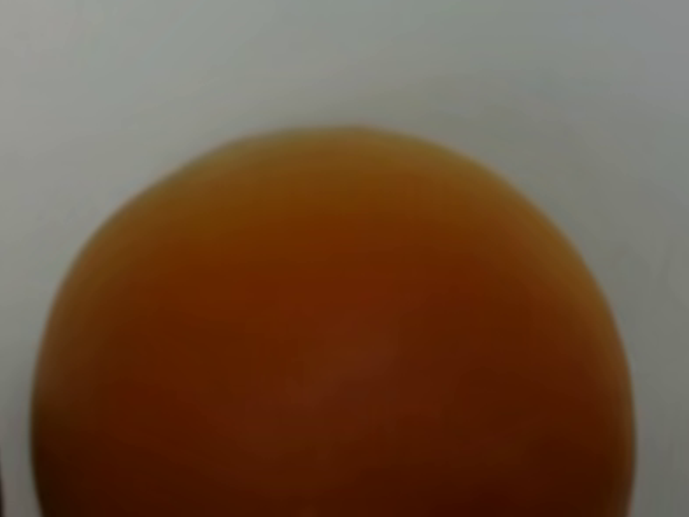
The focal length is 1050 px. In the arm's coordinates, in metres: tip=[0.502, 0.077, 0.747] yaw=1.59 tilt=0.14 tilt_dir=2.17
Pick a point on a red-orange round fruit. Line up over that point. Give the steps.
Red-orange round fruit: pixel (332, 346)
Going straight down, the gripper lands at: (397, 432)
Gap right in the image ≈ -0.008 m
Gap up in the image ≈ 0.015 m
Image right, in the arm's axes = (cos(yaw), sin(yaw)) = (cos(1.59), sin(1.59)) = (-0.019, 1.000)
Image up, in the arm's axes = (-sin(yaw), cos(yaw)) = (-1.000, -0.019)
Move = gap right · image right + gap up · image up = -0.008 · (-0.019, 1.000) + 0.015 · (-1.000, -0.019) = (-0.015, -0.008) m
Goal = tip + move = (0.502, 0.077) + (-0.015, -0.008) = (0.487, 0.069) m
Distance to move = √((-0.015)² + (-0.008)²) = 0.017 m
Lined up already (within 0.02 m)? 0.017 < 0.02, so yes
